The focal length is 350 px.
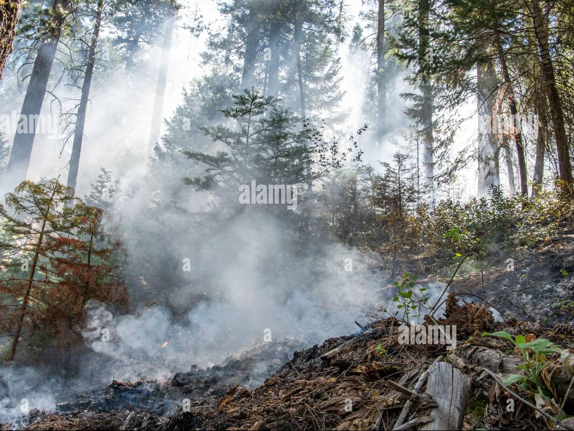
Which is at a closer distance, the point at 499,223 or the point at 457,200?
the point at 499,223

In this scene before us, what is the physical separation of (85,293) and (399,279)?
8159 mm

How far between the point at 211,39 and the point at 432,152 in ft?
52.2

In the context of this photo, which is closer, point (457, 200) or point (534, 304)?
point (534, 304)

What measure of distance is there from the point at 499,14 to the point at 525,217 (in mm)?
4636

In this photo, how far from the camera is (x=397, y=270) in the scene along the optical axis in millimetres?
11310

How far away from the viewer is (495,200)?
981 cm

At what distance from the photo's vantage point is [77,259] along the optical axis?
279 inches

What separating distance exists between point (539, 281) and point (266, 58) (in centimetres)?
2196

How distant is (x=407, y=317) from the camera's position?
11.2 feet

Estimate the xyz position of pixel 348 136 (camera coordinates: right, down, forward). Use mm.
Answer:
(4836, -6276, 28228)

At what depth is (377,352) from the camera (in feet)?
9.79

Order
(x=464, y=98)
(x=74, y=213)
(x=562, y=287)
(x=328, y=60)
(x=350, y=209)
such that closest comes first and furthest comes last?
(x=562, y=287) < (x=74, y=213) < (x=464, y=98) < (x=350, y=209) < (x=328, y=60)

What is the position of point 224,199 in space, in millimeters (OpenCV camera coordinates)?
(-2417, -596, 13066)

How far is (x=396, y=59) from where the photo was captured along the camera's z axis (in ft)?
90.0

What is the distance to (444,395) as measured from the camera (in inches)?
74.3

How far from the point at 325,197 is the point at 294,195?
1.53 meters

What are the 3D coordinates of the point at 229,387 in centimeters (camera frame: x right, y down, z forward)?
(-93, 272, 539)

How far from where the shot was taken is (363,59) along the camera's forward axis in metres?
34.7

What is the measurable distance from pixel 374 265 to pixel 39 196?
31.9 ft

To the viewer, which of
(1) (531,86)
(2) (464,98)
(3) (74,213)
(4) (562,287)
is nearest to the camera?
(4) (562,287)

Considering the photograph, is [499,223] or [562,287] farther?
[499,223]

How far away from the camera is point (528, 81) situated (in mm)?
9243
